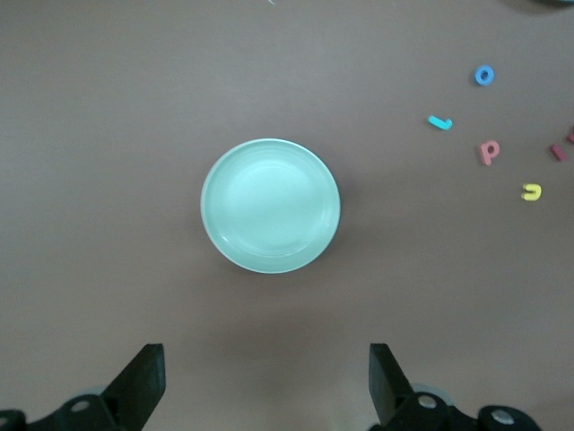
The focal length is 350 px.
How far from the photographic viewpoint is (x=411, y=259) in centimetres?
54.7

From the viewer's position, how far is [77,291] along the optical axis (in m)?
0.555

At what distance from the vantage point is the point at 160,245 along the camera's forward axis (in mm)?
538

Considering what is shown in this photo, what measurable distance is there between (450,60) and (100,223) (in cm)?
56.2

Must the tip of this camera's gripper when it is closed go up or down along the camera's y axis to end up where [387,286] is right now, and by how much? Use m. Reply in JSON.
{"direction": "down", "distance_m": 0.046}

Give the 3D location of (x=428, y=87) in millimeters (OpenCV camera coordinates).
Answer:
(194, -185, 485)

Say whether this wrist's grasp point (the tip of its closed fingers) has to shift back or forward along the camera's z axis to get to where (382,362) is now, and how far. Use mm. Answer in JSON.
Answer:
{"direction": "back", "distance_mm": 33}

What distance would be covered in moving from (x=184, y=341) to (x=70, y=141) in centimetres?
35.6

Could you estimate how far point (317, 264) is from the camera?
21.55 inches

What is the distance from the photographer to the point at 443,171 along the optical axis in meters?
0.514

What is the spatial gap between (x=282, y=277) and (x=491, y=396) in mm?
435

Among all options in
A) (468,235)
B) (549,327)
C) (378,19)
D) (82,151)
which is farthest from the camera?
(549,327)

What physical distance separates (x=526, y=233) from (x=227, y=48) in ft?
1.721

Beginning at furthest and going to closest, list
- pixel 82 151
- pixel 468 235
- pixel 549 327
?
pixel 549 327
pixel 468 235
pixel 82 151

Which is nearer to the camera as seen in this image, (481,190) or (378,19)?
(378,19)

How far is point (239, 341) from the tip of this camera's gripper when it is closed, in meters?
0.445

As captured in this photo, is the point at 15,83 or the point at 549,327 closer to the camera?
the point at 15,83

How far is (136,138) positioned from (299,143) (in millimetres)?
234

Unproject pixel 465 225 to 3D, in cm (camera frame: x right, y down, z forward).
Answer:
(27.2, 1.0, 53.4)

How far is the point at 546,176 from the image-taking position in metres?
0.517

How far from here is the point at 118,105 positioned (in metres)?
0.487

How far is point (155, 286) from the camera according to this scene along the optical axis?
554mm

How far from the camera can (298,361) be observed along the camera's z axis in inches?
23.21

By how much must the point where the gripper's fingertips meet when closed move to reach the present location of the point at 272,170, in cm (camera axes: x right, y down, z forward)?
(-1.5, -13.4, 34.3)

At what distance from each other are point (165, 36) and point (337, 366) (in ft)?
1.878

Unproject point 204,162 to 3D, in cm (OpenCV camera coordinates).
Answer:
(-12.4, -8.4, 50.8)
